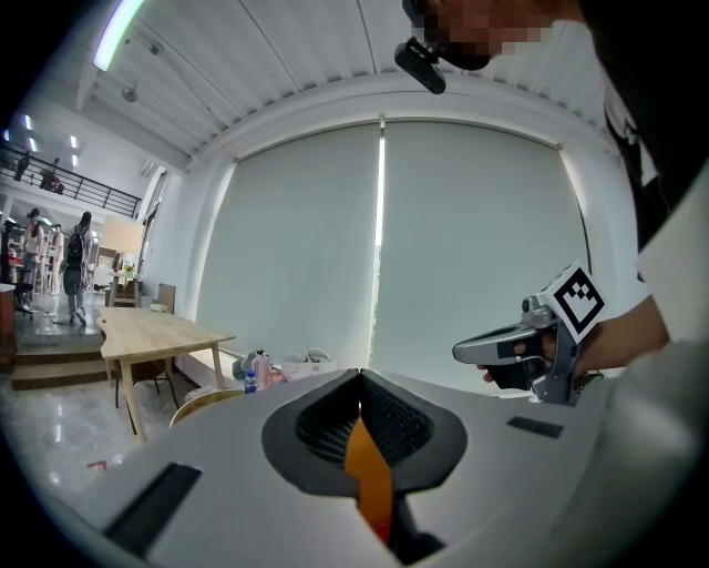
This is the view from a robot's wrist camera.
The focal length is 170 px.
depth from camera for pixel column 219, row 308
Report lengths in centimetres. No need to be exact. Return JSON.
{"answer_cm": 127}
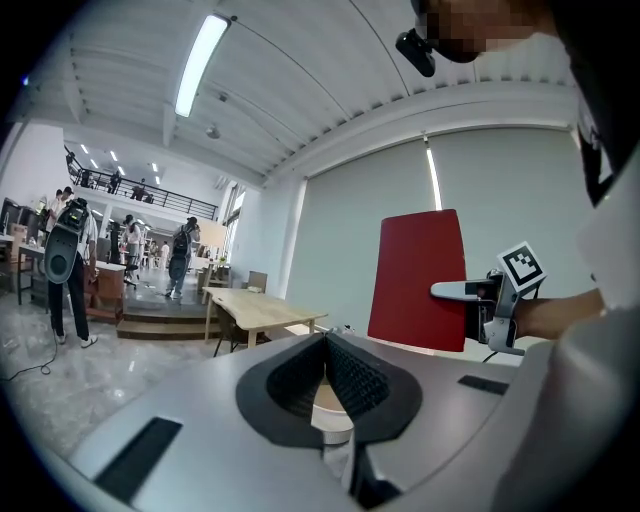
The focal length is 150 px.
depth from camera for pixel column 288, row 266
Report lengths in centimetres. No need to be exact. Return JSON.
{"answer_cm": 205}
